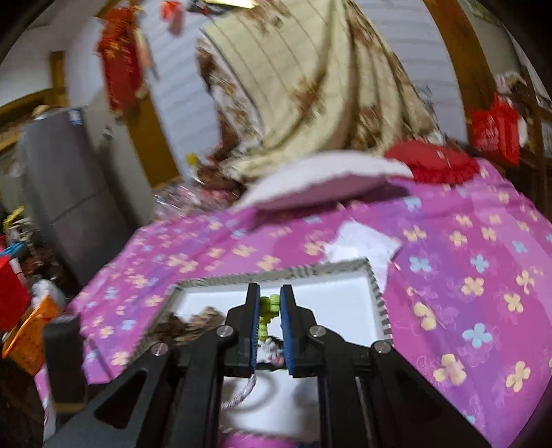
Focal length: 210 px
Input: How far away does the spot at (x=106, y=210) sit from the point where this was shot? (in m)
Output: 1.17 m
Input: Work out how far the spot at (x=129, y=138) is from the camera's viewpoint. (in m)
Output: 1.23 m
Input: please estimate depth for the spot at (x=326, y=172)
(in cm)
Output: 43 cm
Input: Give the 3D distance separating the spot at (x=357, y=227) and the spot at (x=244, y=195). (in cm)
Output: 64 cm
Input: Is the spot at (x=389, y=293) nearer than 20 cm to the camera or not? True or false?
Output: false
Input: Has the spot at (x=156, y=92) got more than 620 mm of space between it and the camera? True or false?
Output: true
